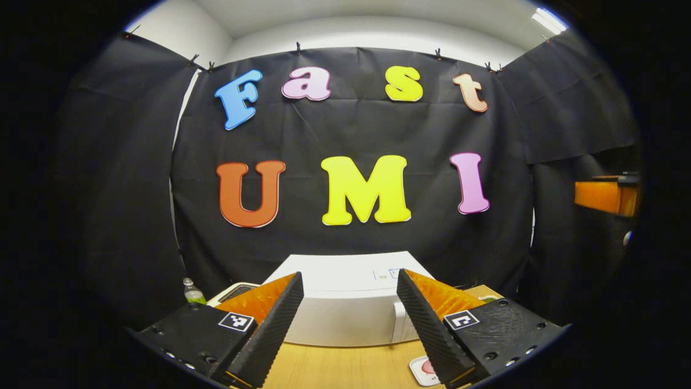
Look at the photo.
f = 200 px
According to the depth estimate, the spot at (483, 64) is 0.75 metres from the camera.
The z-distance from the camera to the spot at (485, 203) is 0.69 metres.
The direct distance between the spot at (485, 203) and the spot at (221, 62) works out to 1.58 metres.
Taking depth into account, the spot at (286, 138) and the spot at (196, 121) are 0.48 metres apart.
